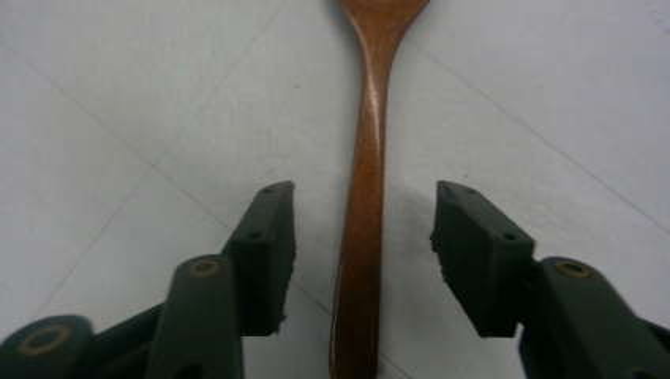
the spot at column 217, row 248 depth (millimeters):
123
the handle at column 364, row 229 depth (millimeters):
100
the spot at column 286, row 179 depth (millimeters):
123
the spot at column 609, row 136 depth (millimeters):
119
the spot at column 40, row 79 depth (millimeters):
127
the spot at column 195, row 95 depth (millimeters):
125
